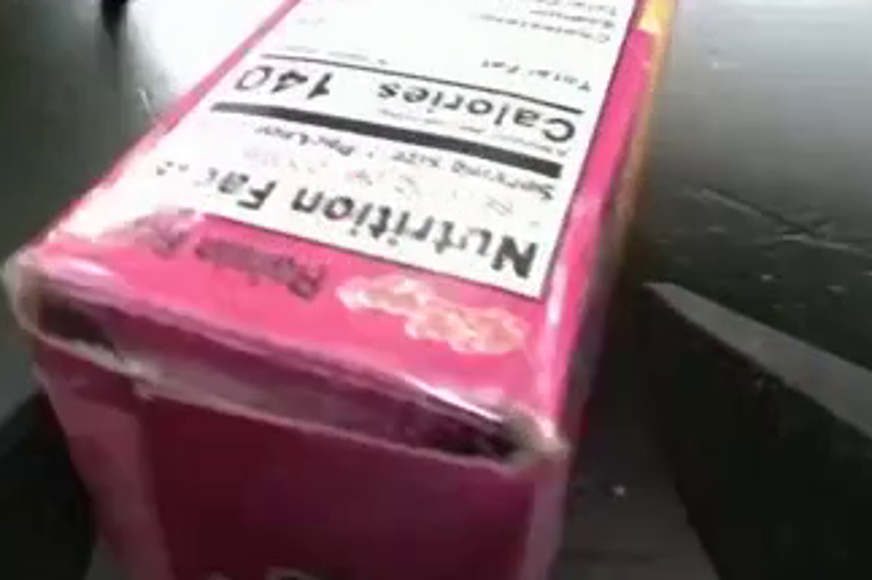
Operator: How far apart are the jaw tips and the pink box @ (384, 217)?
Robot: 4.0 cm.
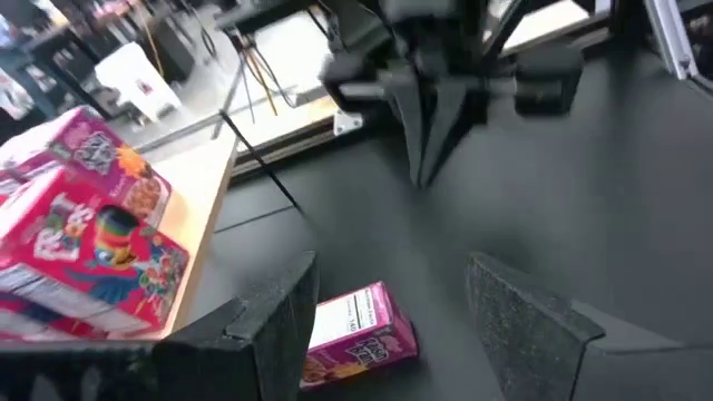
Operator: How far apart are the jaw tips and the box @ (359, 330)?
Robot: 20.2 cm.
